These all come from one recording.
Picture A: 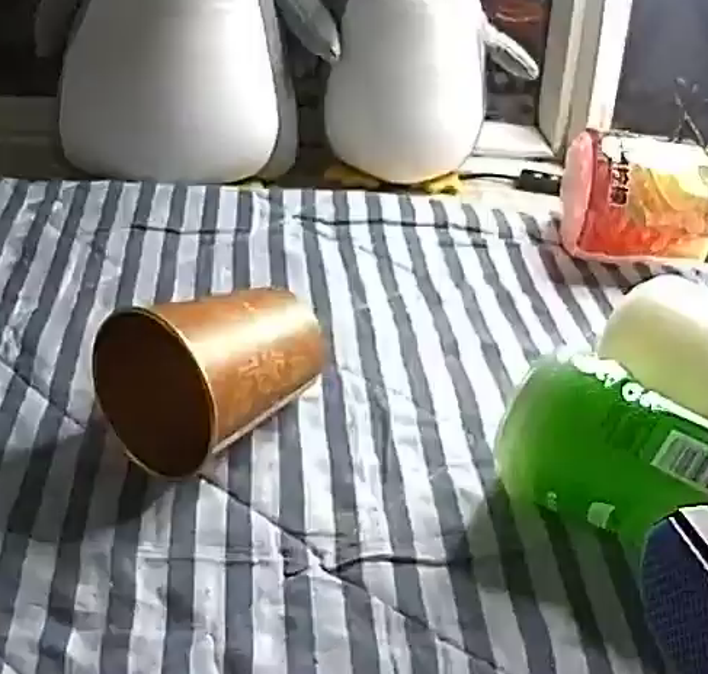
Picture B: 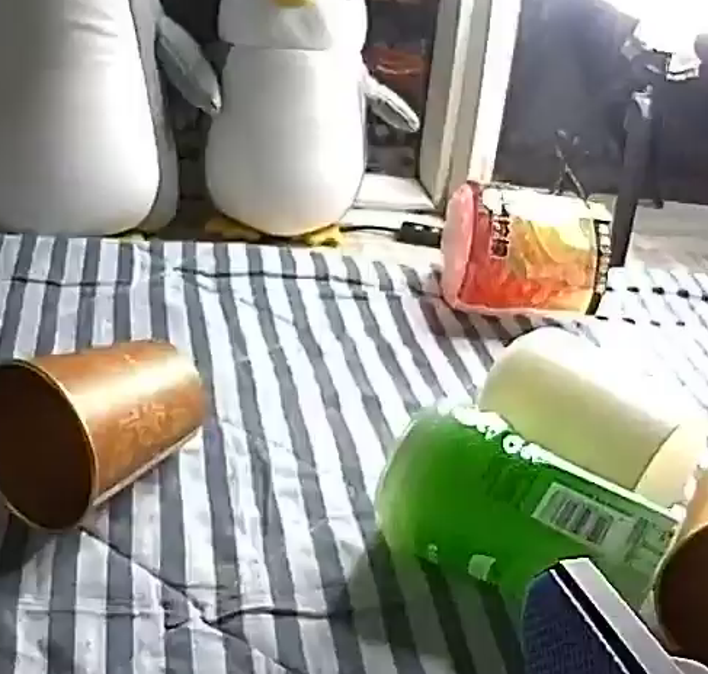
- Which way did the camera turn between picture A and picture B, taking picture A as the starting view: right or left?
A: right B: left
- A
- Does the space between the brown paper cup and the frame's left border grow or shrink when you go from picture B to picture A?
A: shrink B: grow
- B
